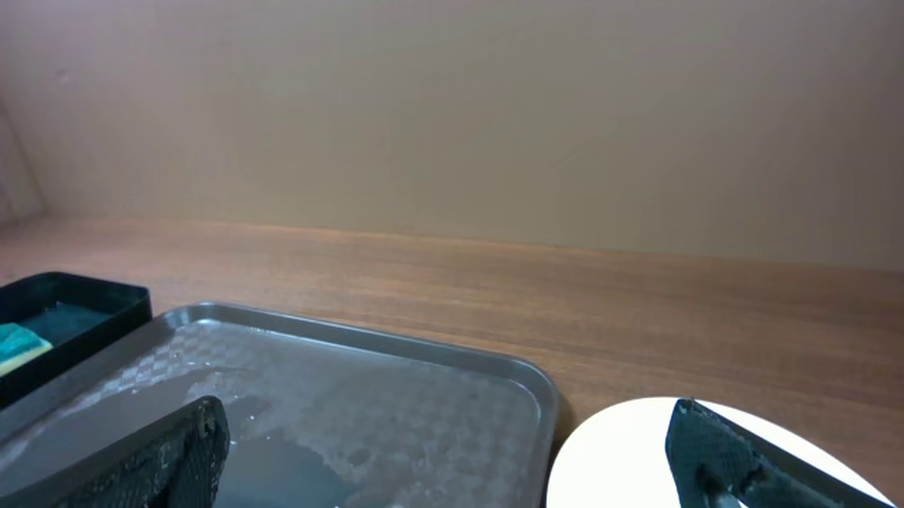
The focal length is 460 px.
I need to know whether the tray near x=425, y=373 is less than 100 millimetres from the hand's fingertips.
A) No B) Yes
A)
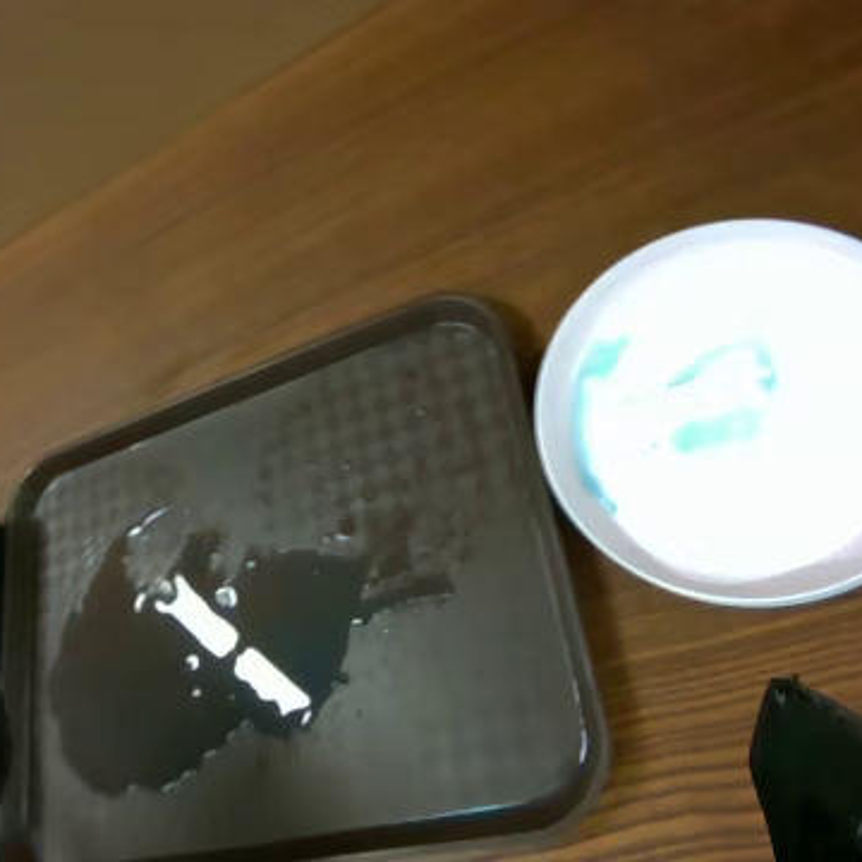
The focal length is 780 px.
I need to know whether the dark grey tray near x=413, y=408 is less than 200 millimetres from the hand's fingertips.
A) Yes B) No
B)
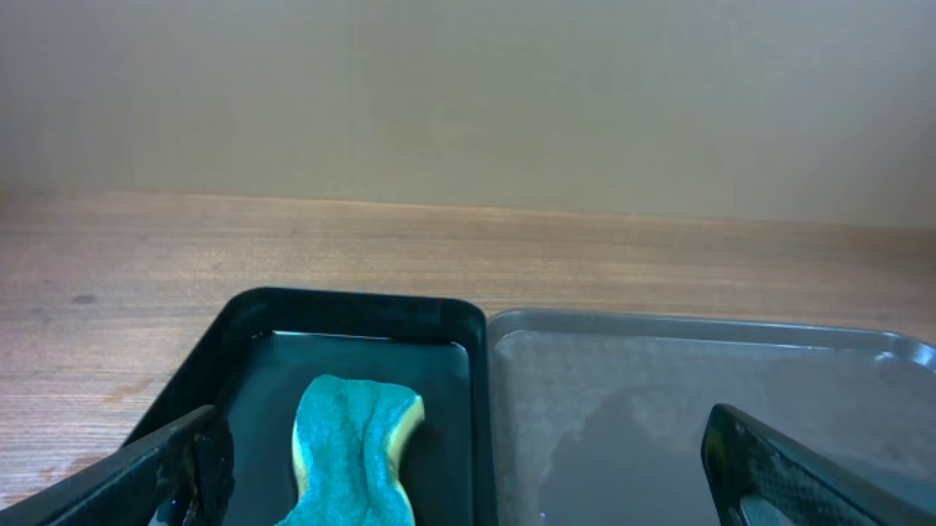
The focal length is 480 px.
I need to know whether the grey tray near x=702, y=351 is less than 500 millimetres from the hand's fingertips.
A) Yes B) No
A)
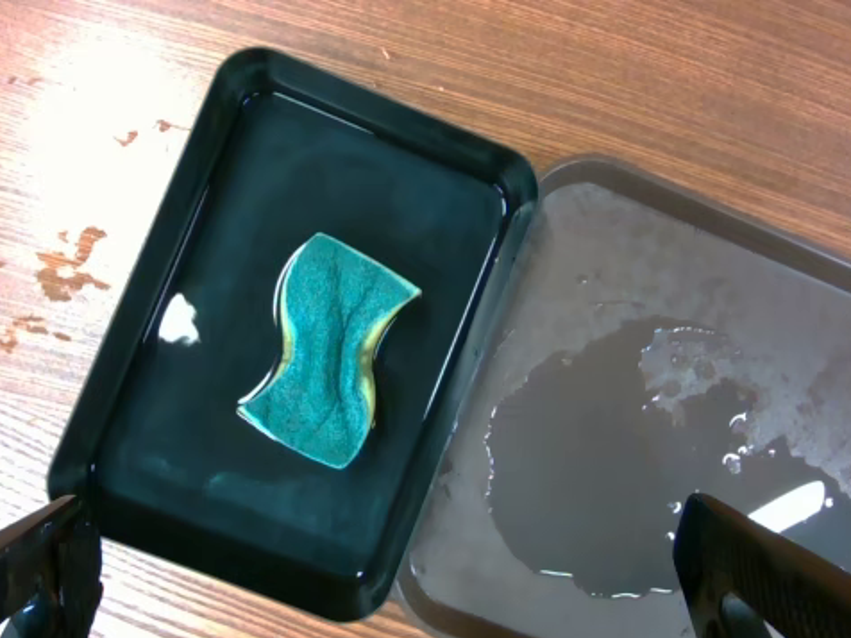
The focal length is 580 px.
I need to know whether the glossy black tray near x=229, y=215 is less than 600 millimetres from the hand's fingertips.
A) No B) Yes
B)
